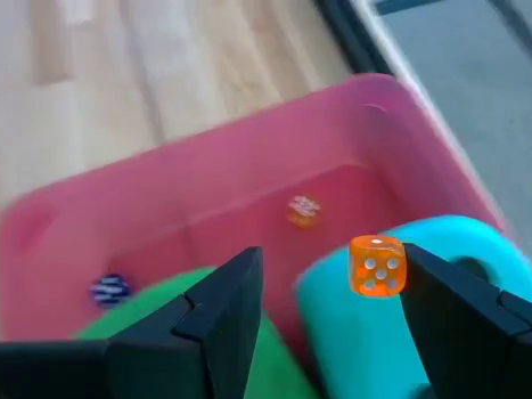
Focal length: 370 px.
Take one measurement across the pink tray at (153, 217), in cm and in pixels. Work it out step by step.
True size ≈ 19.7 cm
Opposite edges: (2, 333), (463, 170)
Size in the image = √((463 − 2)² + (333 − 170)²) = 489 px
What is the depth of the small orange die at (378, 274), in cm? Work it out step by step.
True size ≈ 1.6 cm
Opposite edges: (378, 236), (378, 296)
Size in the image = 296 − 236 = 60 px
Distance from the camera = focal length × true size ÷ size in the image = 370 × 1.6 ÷ 60 = 9.9 cm
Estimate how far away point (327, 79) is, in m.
0.257
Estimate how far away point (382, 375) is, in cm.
11.1
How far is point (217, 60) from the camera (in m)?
0.264
